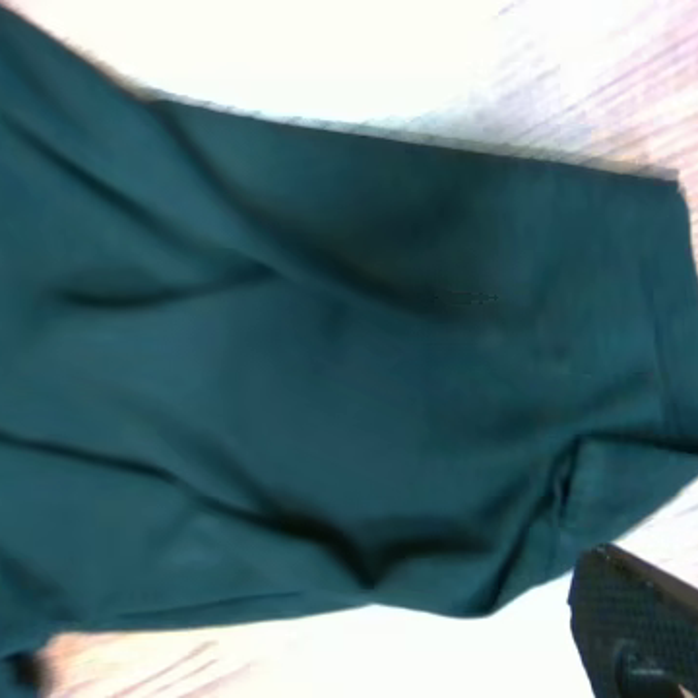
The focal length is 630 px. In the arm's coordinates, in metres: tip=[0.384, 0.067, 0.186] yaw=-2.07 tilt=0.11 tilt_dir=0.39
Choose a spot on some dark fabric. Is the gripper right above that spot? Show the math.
Dark fabric: at (274, 369)
Spot straight below the gripper: (317, 270)
Gap right in the picture ≈ -0.019 m
Gap up in the picture ≈ -0.048 m
Picture right, in the arm's axes = (cos(yaw), sin(yaw)) = (cos(-2.07), sin(-2.07)) = (-0.479, -0.878)
Picture up, in the arm's axes = (-sin(yaw), cos(yaw)) = (0.878, -0.479)
Move = gap right × picture right + gap up × picture up = -0.019 × (-0.479, -0.878) + (-0.048) × (0.878, -0.479) = (-0.033, 0.040) m
New position = tip + move = (0.384, 0.067) + (-0.033, 0.040) = (0.351, 0.107) m
Length of the move = √((-0.033)² + 0.040²) = 0.052 m
Lined up (within 0.02 m)? 0.052 ≥ 0.02, so no
